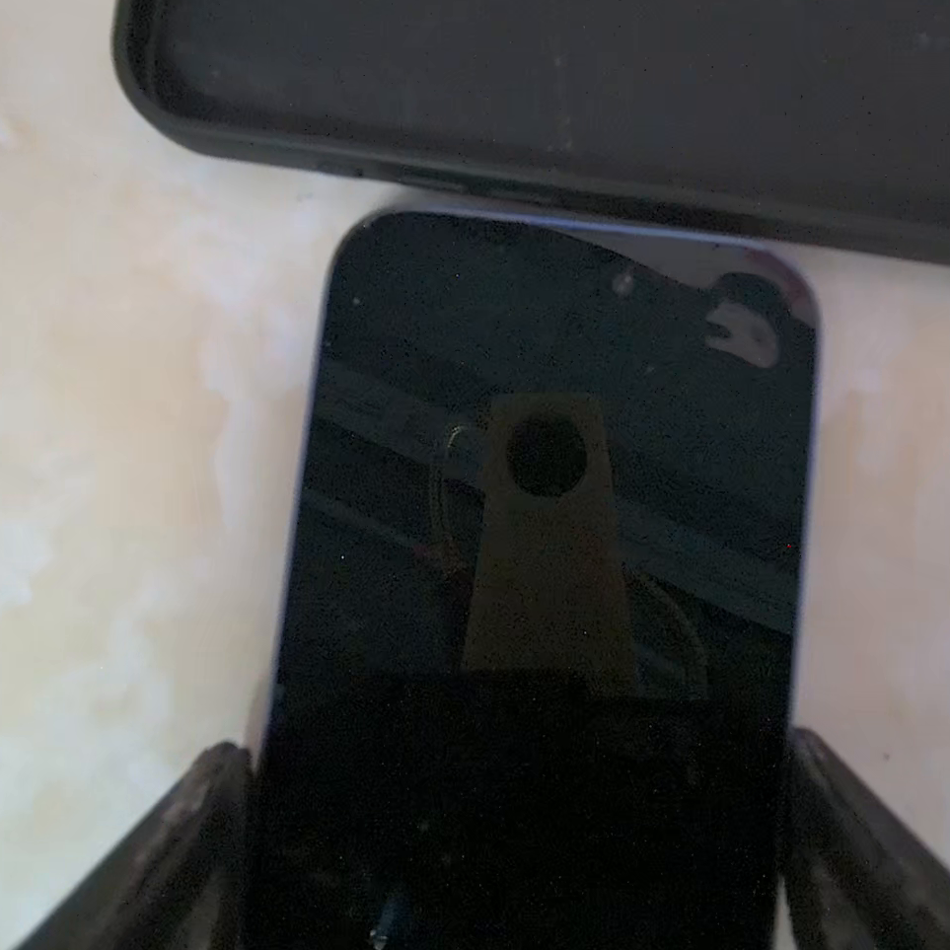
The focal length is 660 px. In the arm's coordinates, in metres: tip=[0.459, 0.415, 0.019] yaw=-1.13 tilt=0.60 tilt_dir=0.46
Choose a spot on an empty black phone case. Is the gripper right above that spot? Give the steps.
Empty black phone case: pixel (615, 36)
Where the gripper would land: (503, 771)
Offset right in the picture ≈ 0.018 m
Offset up in the picture ≈ 0.104 m
Picture right, in the arm's axes = (cos(yaw), sin(yaw)) = (cos(-1.13), sin(-1.13)) = (0.427, -0.904)
Picture up, in the arm's axes = (-sin(yaw), cos(yaw)) = (0.904, 0.427)
Move = offset right × picture right + offset up × picture up = 0.018 × (0.427, -0.904) + 0.104 × (0.904, 0.427) = (0.102, 0.028) m
New position = tip + move = (0.459, 0.415) + (0.102, 0.028) = (0.561, 0.443) m
Length of the move = √(0.102² + 0.028²) = 0.106 m
Lined up (within 0.02 m)? 0.106 ≥ 0.02, so no
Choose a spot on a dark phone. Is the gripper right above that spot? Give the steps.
Dark phone: pixel (546, 548)
Where the gripper would land: (503, 771)
Offset right in the picture ≈ 0.006 m
Offset up in the picture ≈ 0.031 m
Picture right, in the arm's axes = (cos(yaw), sin(yaw)) = (cos(-1.13), sin(-1.13)) = (0.427, -0.904)
Picture up, in the arm's axes = (-sin(yaw), cos(yaw)) = (0.904, 0.427)
Move = offset right × picture right + offset up × picture up = 0.006 × (0.427, -0.904) + 0.031 × (0.904, 0.427) = (0.031, 0.008) m
New position = tip + move = (0.459, 0.415) + (0.031, 0.008) = (0.490, 0.423) m
Length of the move = √(0.031² + 0.008²) = 0.032 m
Lined up (within 0.02 m)? 0.032 ≥ 0.02, so no
